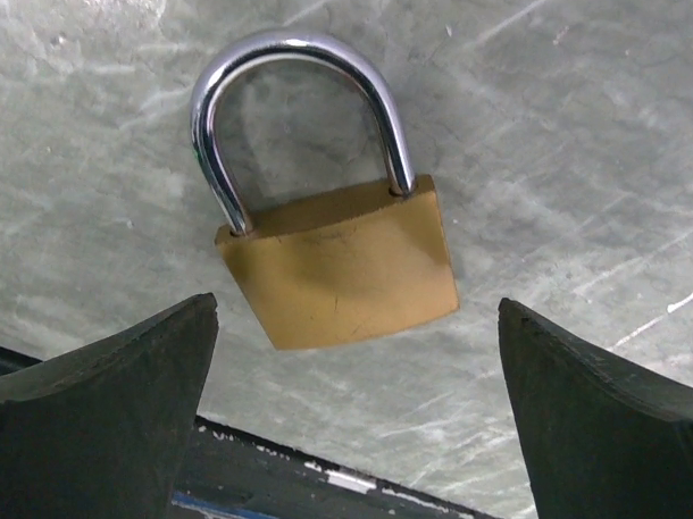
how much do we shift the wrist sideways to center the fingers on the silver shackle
1.6 cm left
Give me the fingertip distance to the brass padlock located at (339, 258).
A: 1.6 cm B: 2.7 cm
A
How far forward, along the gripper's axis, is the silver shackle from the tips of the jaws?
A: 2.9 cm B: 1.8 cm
A
